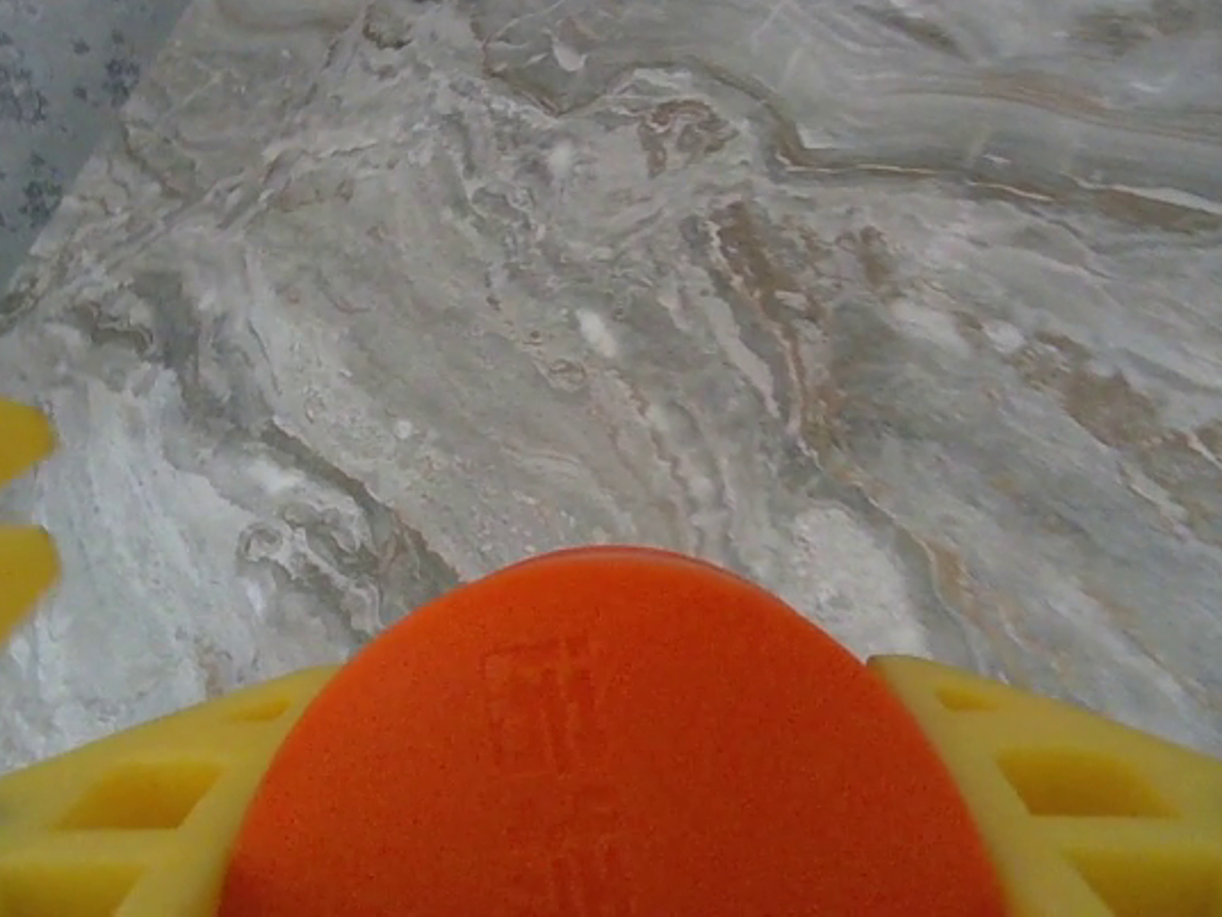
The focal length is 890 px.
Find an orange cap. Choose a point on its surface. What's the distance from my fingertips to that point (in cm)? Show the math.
Where the fingertips would meet: at (608, 707), depth ≈ 9.3 cm
Orange cap: at (607, 733), depth ≈ 6.4 cm
Forward = object depth − fingertip depth = 6.4 − 9.3 = -2.9 cm
Right of the fingertips ≈ 0.0 cm
Down from the fingertips ≈ -0.9 cm
Distance = √(forward² + right² + down²) = √((-2.9)² + 0.0² + (-0.9)²) = 3.0 cm
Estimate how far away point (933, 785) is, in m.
0.061
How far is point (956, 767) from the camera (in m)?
0.067
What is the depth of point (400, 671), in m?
0.067
